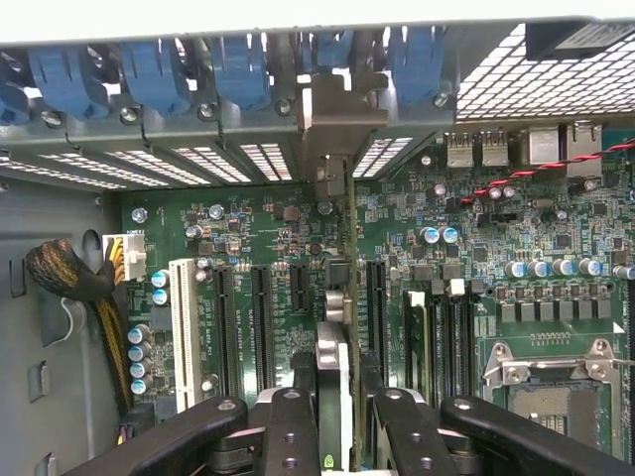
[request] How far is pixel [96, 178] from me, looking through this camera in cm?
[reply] 16.2
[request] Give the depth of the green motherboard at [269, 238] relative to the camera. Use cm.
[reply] 21.2
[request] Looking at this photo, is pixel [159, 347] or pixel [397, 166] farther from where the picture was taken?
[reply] pixel [159, 347]
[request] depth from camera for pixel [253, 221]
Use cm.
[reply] 21.2
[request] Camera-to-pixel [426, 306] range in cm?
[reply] 20.2
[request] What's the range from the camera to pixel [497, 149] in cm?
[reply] 19.6
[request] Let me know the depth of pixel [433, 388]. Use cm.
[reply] 21.2
